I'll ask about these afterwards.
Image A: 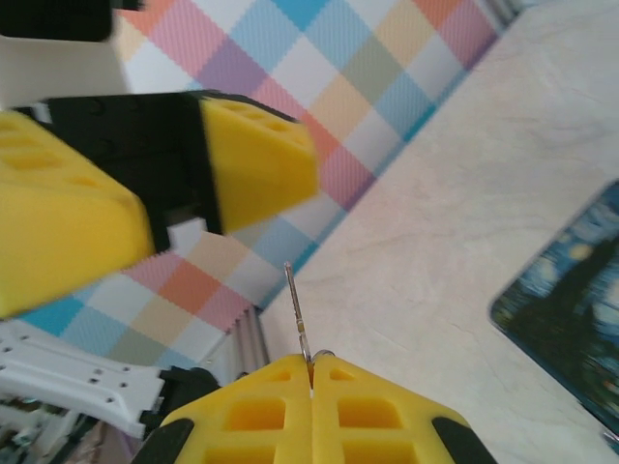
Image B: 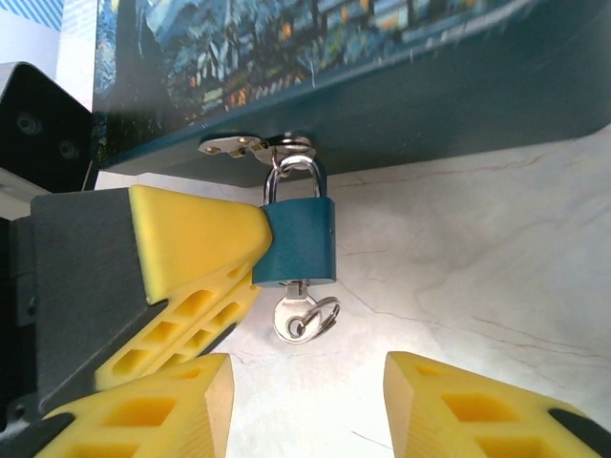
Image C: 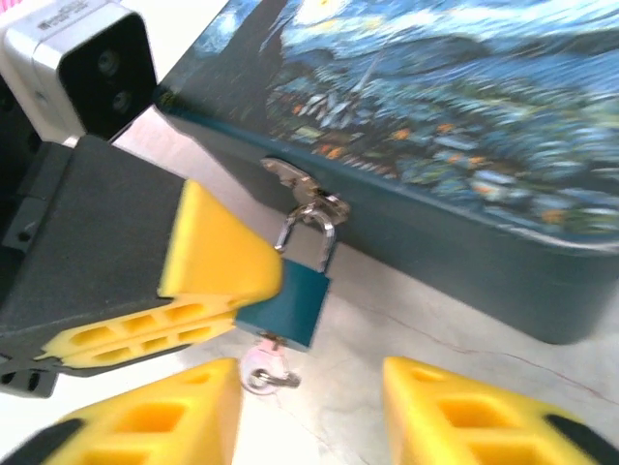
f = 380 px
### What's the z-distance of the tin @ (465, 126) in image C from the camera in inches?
~3.3 inches

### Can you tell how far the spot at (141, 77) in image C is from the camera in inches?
~6.1 inches

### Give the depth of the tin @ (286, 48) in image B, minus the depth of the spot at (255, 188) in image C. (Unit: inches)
-4.1 inches

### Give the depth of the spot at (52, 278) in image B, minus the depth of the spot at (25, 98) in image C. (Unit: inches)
-1.7 inches

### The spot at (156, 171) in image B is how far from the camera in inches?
~5.7 inches

